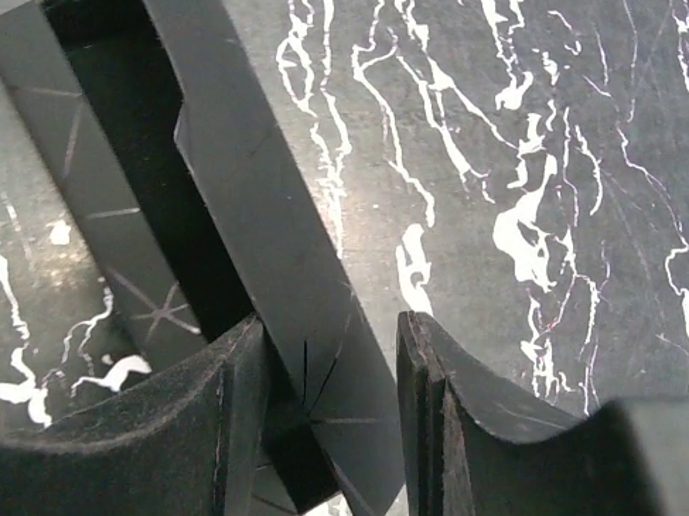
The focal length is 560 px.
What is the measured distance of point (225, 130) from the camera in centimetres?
14.3

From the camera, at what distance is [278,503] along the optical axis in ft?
0.478

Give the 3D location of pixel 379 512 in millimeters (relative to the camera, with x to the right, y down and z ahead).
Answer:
(10, 70, 152)

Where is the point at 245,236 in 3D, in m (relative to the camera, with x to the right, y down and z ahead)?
(-0.024, -0.005, 0.139)

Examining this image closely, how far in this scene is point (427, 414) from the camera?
106mm

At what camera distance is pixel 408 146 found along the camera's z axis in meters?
0.217

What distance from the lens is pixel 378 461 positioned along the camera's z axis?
15.4 cm

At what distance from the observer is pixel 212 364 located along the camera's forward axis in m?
0.102

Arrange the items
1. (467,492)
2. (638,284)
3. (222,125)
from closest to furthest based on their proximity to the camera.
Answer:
(467,492), (222,125), (638,284)

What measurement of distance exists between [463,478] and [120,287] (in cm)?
10.4

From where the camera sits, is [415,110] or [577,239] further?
[577,239]

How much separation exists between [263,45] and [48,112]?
0.082m

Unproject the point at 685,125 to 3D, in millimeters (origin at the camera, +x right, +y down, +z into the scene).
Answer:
(170, -66, 269)

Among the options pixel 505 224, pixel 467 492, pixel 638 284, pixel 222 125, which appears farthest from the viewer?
pixel 638 284

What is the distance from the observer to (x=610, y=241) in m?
0.249

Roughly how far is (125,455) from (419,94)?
0.637ft

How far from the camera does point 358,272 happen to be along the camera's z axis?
20.8cm

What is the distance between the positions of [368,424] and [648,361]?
168 mm

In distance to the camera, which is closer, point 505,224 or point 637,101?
point 505,224

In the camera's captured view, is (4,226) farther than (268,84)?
No

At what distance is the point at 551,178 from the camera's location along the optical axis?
0.240m

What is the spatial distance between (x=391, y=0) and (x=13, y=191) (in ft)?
0.495

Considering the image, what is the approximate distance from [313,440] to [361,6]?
0.526ft
